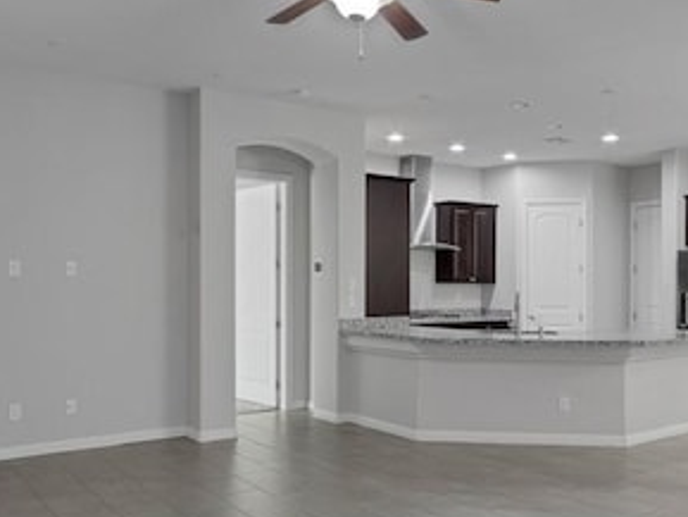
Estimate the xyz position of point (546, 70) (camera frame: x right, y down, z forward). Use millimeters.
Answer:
(1530, -1400, 5622)

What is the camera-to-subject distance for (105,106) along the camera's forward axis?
6.26 m

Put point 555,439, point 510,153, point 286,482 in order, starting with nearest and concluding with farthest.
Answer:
point 286,482
point 555,439
point 510,153

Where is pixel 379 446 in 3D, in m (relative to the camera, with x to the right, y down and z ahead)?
(0.30, 1.52, 6.00)

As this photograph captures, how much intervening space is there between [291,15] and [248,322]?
17.4ft

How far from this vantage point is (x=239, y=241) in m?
8.67

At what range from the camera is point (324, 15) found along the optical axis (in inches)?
183

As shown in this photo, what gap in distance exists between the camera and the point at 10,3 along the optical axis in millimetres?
4550

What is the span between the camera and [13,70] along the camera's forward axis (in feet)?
19.3

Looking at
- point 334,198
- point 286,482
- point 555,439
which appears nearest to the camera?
point 286,482

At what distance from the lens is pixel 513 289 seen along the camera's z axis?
10267 millimetres

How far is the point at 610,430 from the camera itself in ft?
19.2

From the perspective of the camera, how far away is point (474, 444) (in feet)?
19.7

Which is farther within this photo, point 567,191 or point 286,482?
point 567,191

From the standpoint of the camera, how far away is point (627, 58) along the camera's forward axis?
5272 millimetres

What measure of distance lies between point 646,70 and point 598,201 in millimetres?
4647

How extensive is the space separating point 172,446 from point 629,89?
4697 millimetres

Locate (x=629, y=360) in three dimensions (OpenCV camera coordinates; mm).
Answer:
(2313, 828, 5879)

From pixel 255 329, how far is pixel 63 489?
12.1ft

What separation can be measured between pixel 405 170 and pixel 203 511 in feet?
19.2

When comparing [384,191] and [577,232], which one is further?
[577,232]

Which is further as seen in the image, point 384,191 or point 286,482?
point 384,191

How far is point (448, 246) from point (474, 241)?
0.59 m
